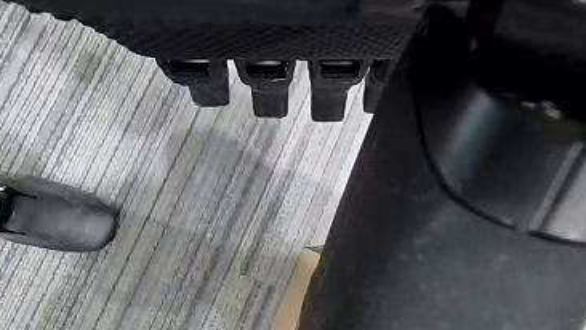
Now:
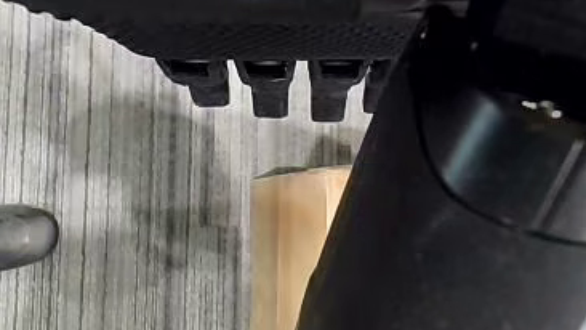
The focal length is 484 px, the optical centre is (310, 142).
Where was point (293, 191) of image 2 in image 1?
hidden
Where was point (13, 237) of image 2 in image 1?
[76, 224]
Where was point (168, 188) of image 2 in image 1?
[223, 227]
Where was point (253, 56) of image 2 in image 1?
on the gripper
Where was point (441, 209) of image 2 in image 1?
on the gripper
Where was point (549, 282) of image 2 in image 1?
on the gripper
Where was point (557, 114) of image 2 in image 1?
on the gripper
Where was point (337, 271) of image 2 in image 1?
on the gripper
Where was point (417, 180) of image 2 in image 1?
on the gripper
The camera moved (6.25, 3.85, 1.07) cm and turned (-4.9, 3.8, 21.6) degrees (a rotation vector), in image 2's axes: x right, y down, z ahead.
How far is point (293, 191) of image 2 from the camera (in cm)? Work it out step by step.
Same point in image 1: hidden, so can't triangulate
Estimated depth ≈ 55.3 cm
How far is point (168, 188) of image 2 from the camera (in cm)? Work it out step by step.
Same point in image 1: (223, 227)
Lens distortion: small
Corrected for the turn = (223, 227) rotated by (4.9, -3.8, -21.6) degrees = (221, 218)
Parallax in x = 221 − 168 = 53 px
Pixels from centre = 221 − 310 = -89 px
Depth = (focal length × move right − pixels from centre × move ahead) / parallax = (484 × 6.25 − (-89) × 1.07) / 53 = (3025 − (-95.23)) / 53 = 3120.23 / 53 = 58.9 cm
